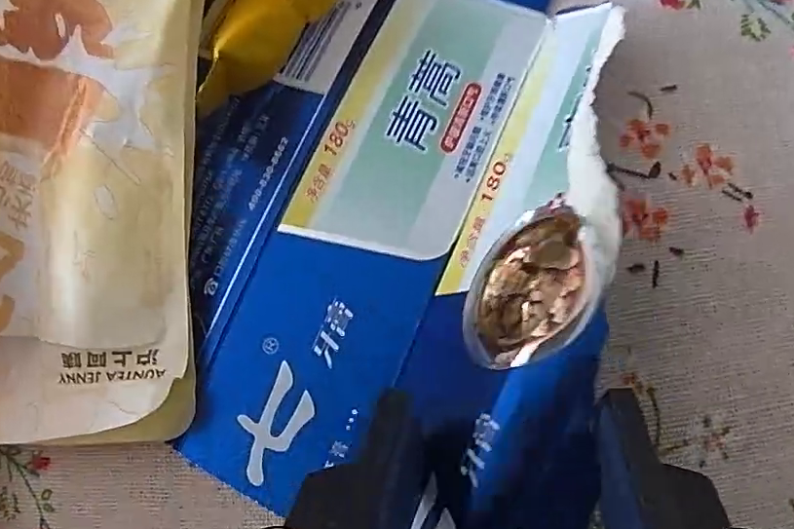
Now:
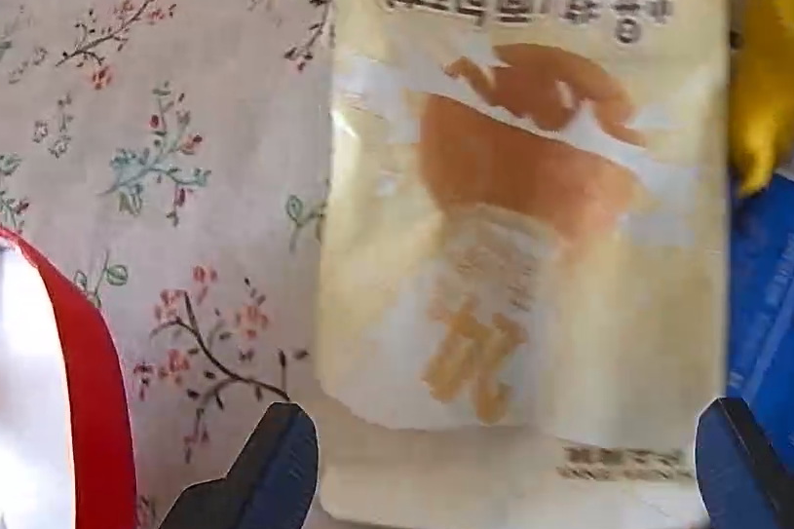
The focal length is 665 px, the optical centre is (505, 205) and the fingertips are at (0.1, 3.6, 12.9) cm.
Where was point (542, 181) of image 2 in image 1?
[36, 105]
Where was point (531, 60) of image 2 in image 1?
[36, 0]
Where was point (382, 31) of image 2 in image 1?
out of view
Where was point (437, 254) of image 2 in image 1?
out of view
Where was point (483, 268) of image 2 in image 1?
out of view
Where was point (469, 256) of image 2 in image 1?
out of view
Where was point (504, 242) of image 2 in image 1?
[2, 164]
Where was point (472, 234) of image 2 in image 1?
out of view
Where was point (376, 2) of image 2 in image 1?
out of view
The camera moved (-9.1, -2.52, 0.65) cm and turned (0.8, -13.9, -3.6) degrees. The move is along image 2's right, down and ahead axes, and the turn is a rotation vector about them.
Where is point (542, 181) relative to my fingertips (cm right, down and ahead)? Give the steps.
Match in image 1: (36, 105)
Lens distortion: too large to triangulate
Estimated depth ≈ 15.7 cm
Right of the camera = (x - centre x) × depth / focal length = (542 - 505) × 15.7 / 665 = 0.9 cm
Down from the camera = (y - centre y) × depth / focal length = (181 - 205) × 15.7 / 665 = -0.6 cm
From the fingertips = (right, down, depth) - fingertips = (0.9, -0.6, 15.7) - (0.1, 3.6, 12.9) = (0.8, -4.2, 2.8) cm
Would the fingertips close on that exact spot? no
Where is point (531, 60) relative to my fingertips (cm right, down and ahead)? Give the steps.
Match in image 1: (36, 0)
Lens distortion: too large to triangulate
Estimated depth ≈ 16.0 cm
Right of the camera = (x - centre x) × depth / focal length = (531 - 505) × 16.0 / 665 = 0.6 cm
Down from the camera = (y - centre y) × depth / focal length = (60 - 205) × 16.0 / 665 = -3.5 cm
From the fingertips = (right, down, depth) - fingertips = (0.6, -3.5, 16.0) - (0.1, 3.6, 12.9) = (0.5, -7.1, 3.1) cm
Would the fingertips close on that exact spot? no
